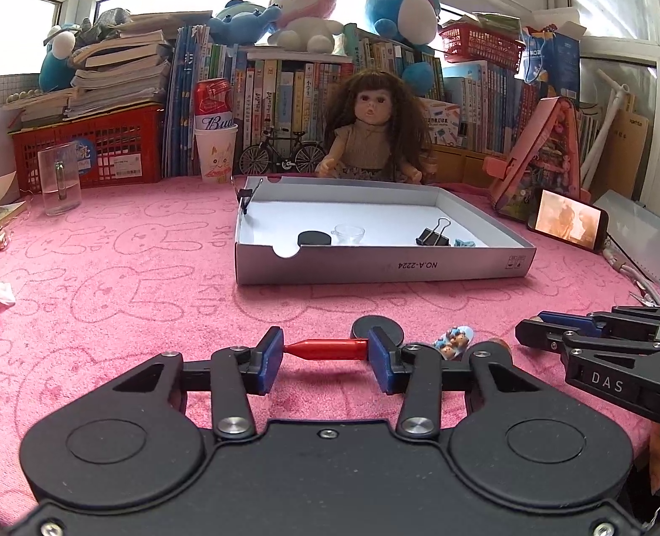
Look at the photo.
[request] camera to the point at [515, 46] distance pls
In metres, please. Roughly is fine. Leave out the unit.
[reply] 0.54
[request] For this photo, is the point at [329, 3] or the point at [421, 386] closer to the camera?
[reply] point at [421, 386]
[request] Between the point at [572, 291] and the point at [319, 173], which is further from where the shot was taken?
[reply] point at [319, 173]
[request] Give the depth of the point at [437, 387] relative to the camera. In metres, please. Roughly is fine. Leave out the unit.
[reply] 0.08
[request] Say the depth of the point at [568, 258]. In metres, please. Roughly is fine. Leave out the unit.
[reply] 0.37
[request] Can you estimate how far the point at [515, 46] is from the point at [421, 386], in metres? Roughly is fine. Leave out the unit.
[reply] 0.88
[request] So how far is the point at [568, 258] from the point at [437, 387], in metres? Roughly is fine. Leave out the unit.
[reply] 0.44
